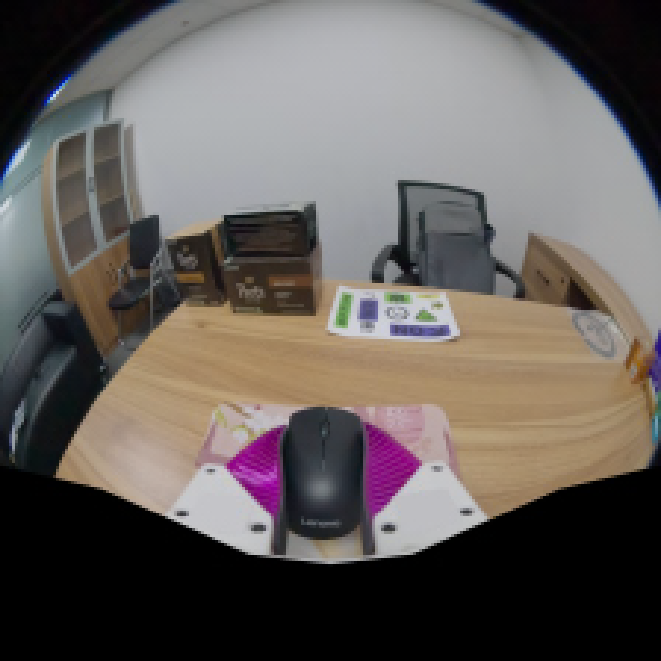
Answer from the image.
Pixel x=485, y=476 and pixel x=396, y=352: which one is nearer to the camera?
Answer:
Pixel x=485, y=476, it seems.
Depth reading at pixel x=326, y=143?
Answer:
1.199 metres, roughly.
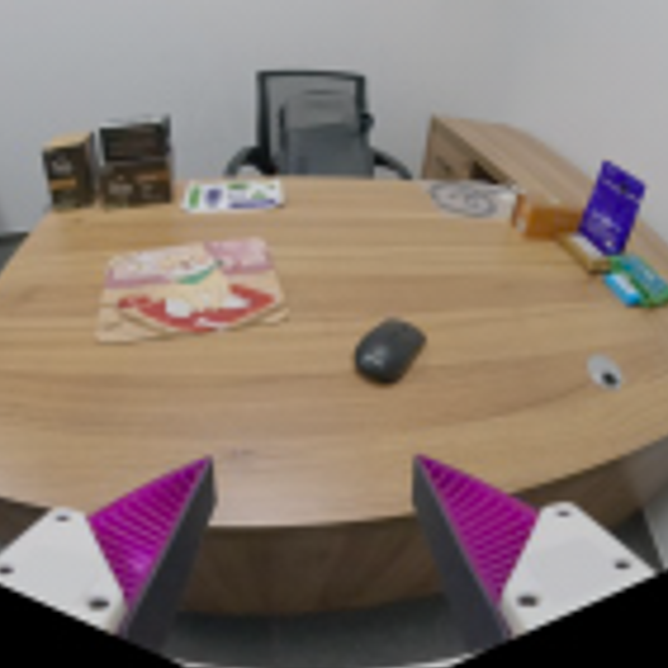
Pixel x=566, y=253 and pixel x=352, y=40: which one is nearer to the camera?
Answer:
Pixel x=566, y=253, it seems.
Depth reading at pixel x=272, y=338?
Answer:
0.504 metres, roughly.
